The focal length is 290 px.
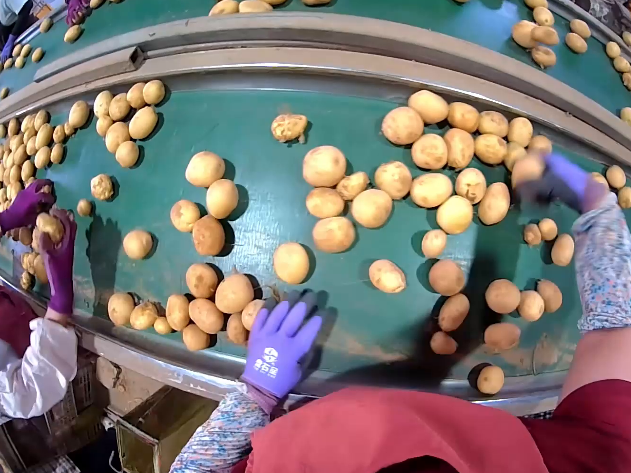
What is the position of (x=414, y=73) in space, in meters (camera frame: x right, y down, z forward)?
(0.158, -0.275, 0.413)

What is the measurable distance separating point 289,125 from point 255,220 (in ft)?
0.527

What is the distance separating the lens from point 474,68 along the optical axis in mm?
385

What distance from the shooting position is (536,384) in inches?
15.01

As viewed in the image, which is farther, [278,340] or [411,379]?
[411,379]

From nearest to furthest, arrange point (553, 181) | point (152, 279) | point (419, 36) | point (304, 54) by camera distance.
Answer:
point (553, 181)
point (419, 36)
point (304, 54)
point (152, 279)

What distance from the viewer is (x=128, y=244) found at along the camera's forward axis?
441 mm

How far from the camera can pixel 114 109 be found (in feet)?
1.492

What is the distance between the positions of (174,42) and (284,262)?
457mm

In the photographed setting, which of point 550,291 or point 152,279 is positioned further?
point 152,279

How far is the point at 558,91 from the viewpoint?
35.9 centimetres

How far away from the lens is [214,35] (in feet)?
1.360

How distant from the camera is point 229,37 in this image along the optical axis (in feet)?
1.383

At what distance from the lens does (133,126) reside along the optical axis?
1.463ft

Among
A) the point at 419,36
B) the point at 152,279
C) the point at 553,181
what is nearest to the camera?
the point at 553,181

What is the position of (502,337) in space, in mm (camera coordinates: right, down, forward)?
(292, 161, 371)

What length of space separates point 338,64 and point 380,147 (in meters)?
0.159

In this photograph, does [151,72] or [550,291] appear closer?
[550,291]

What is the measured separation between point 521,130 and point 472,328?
359 millimetres

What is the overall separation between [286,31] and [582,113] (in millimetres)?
595

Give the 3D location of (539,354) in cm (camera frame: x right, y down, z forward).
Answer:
(42.1, 22.8, 40.2)

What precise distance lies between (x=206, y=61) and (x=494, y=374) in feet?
2.454

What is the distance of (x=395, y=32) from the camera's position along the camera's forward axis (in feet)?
1.195
